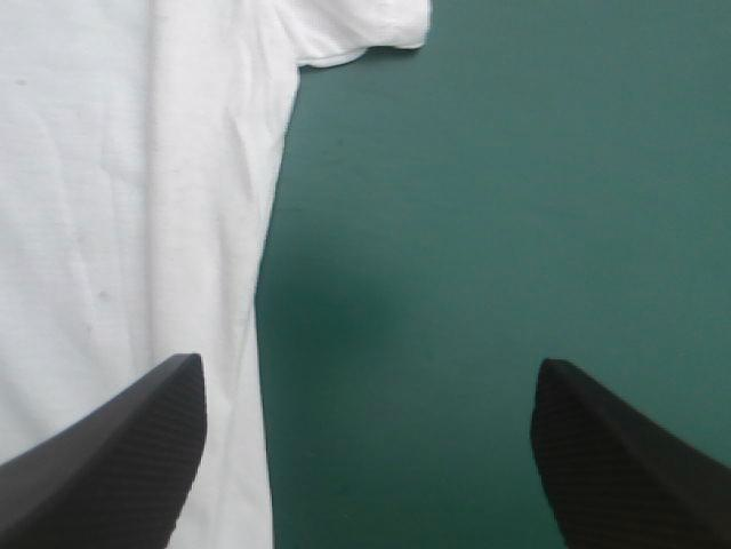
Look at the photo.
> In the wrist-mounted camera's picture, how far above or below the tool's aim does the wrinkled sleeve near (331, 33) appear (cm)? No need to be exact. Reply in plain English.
For the arm to point straight at the wrinkled sleeve near (331, 33), its up/down shift in the gripper's own frame is 7 cm up.
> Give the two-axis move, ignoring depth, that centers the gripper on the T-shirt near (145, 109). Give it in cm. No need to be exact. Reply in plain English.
Lining the jaws up with the T-shirt near (145, 109) requires a translation of 10 cm to the left and 4 cm up.
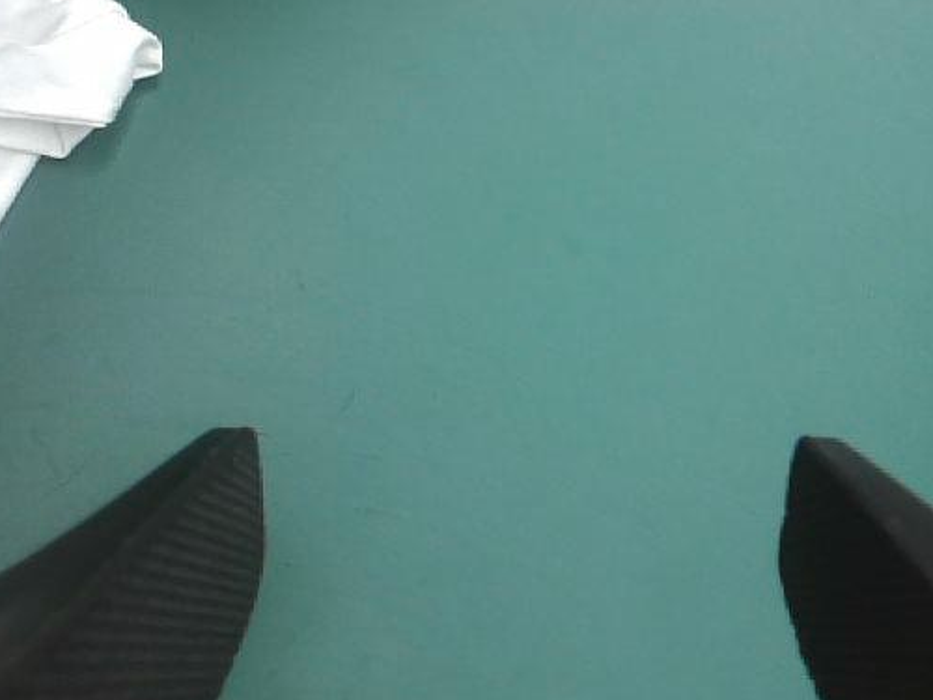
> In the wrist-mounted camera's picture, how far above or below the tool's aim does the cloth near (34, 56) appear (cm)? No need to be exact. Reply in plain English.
For the arm to point straight at the cloth near (34, 56), its up/down shift in the gripper's own frame is 2 cm up.
